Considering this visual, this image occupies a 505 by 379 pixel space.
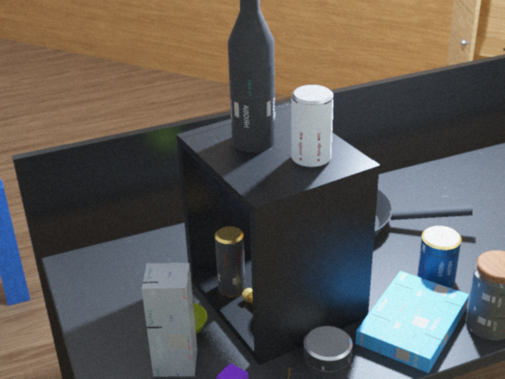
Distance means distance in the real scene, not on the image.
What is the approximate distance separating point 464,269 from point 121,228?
77.4cm

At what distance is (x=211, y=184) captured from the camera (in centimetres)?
144.3

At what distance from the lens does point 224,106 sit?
12.933 feet

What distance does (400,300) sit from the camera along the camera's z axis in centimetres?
143.0

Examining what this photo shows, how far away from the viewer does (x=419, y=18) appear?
348.0 cm

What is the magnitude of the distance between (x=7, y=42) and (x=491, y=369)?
11.883ft

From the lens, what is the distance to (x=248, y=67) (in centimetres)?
122.8

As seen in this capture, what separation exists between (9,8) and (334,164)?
12.857 ft

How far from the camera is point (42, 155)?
5.295ft

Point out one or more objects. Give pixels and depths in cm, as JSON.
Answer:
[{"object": "box", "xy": [170, 319], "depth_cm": 125.7}]

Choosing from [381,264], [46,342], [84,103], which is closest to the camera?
[381,264]

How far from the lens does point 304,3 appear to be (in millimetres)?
3717

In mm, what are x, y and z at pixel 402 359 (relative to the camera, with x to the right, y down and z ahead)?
(263, 297, 1338)

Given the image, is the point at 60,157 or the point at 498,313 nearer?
the point at 498,313

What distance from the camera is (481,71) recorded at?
1.965 meters

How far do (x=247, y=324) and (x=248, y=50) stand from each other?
1.670 feet

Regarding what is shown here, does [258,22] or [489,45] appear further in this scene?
[489,45]

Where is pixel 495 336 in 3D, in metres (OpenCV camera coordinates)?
(0.436, 0.264, 1.370)
